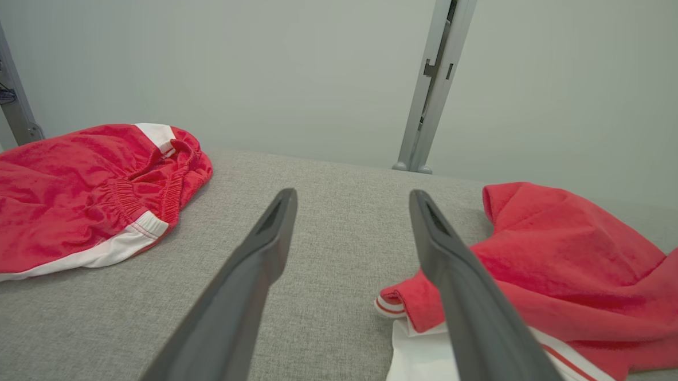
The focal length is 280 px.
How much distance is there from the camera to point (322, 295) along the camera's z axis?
0.218 m

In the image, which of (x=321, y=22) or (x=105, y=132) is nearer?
(x=105, y=132)

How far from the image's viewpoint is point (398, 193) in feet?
1.183

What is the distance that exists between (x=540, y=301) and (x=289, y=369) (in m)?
0.162

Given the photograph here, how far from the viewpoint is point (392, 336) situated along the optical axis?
0.633 ft

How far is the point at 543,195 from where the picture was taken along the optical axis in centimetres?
25.8

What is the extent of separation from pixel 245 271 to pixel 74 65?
34.91 inches

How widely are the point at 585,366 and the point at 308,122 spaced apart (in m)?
0.647

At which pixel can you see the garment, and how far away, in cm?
[576, 273], 19.8 cm

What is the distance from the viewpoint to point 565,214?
0.230 m

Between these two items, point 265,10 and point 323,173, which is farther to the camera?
point 265,10

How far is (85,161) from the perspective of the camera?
0.961 ft

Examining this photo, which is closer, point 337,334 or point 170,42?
point 337,334

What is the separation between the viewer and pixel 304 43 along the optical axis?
606 mm

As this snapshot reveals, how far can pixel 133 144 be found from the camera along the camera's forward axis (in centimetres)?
36.3

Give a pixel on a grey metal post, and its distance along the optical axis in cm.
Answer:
(432, 77), 64.7 cm

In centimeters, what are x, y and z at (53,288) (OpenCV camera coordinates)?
(-21.1, 7.3, 19.9)

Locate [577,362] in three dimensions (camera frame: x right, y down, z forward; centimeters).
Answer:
(16.0, 11.6, 18.1)

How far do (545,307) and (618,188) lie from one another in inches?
36.68
